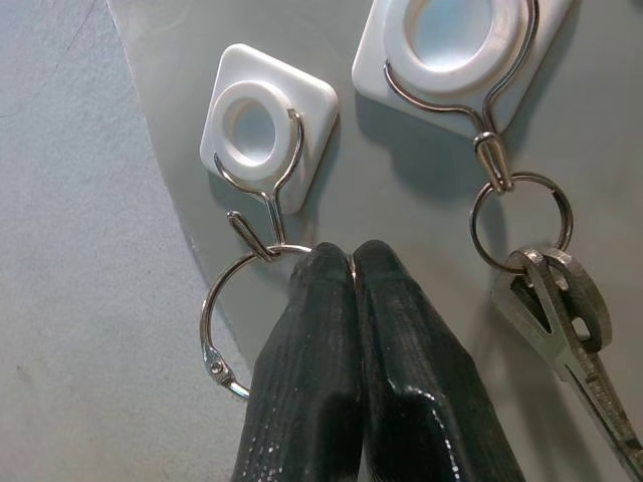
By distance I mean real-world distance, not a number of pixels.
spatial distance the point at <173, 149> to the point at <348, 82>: 7 cm.
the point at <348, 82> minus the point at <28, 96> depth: -8 cm.
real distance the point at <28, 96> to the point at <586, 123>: 22 cm.
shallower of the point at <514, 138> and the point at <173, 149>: The point at <514, 138>.
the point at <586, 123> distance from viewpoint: 8 cm.
